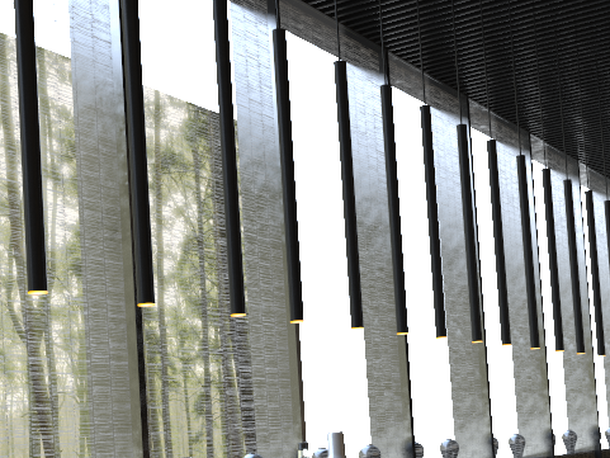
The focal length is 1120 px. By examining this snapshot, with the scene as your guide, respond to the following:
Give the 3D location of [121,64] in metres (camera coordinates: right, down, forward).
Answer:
(-0.93, -0.83, 5.90)

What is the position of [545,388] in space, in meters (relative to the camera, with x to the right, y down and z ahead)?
(2.32, 1.53, 10.63)

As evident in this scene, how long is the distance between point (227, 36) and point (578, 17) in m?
4.25

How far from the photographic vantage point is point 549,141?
37.7 ft

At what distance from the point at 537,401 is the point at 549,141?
2.68 m

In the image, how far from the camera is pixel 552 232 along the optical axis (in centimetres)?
769

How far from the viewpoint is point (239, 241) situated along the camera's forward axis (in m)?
4.43

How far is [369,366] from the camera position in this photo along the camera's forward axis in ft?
27.2

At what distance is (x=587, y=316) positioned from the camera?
1204 cm

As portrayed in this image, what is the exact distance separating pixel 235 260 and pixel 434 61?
490 cm

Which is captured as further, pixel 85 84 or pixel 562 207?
pixel 562 207

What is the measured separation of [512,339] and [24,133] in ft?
23.9

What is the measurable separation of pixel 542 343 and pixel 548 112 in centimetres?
217

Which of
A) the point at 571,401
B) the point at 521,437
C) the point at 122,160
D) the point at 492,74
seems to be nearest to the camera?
the point at 122,160

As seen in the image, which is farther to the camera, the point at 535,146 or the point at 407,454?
the point at 535,146

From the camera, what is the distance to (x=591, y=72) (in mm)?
9414

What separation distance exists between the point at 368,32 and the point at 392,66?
0.67 meters

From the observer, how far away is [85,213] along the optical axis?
5558mm

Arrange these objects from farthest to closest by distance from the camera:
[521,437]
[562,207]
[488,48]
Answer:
[562,207] → [521,437] → [488,48]

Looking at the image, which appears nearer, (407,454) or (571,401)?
(407,454)

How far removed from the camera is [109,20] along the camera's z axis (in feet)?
19.6

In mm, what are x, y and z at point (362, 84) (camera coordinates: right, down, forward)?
(433, -1075, 8650)

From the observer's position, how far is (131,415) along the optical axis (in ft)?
18.3
